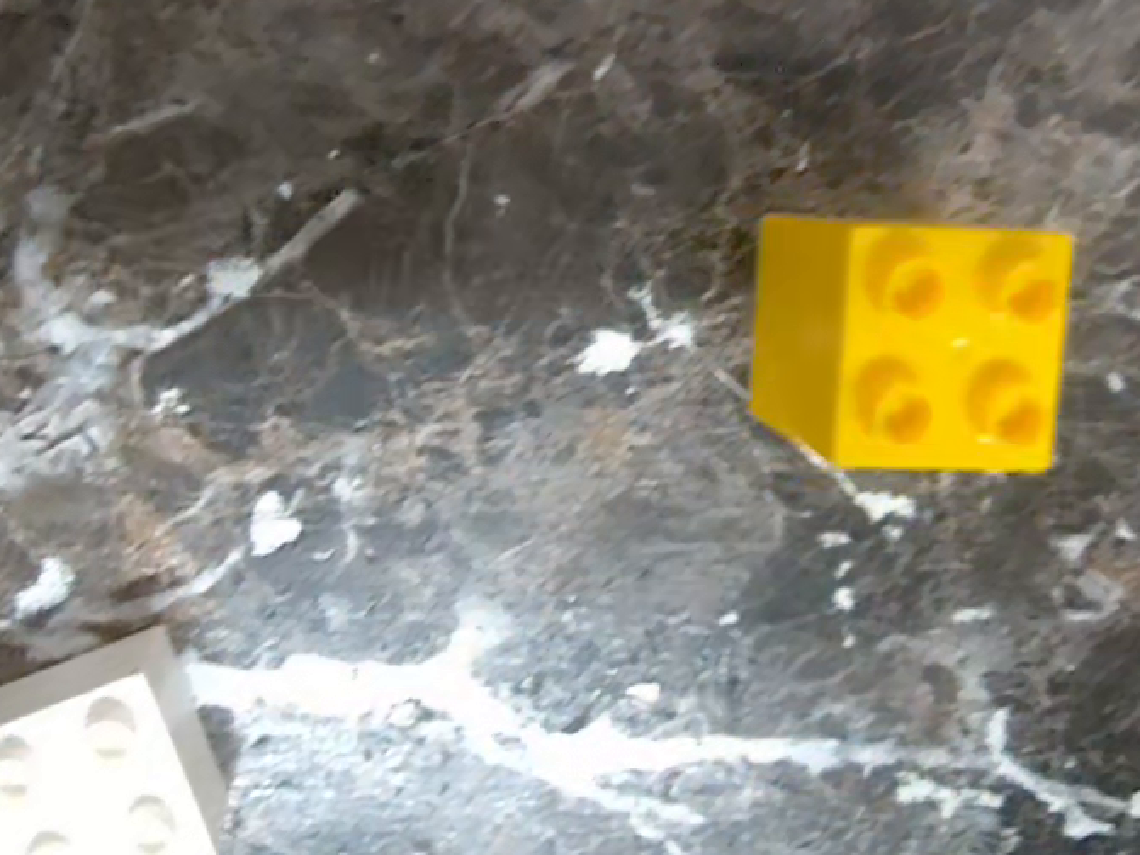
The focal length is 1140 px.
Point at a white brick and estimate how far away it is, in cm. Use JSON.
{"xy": [0, 803], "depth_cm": 17.7}
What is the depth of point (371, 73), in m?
0.184
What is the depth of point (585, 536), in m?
0.198
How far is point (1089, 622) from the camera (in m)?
0.207
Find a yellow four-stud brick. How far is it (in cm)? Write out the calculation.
Pixel: (913, 349)
Endpoints: (902, 471), (917, 223)
Apparent size = sqrt((917 - 902)^2 + (471 - 223)^2) = 248 px
Actual size ≈ 3.2 cm
Distance from the camera = focal length * actual size / apparent size = 1140 * 3.2 / 248 = 14.7 cm
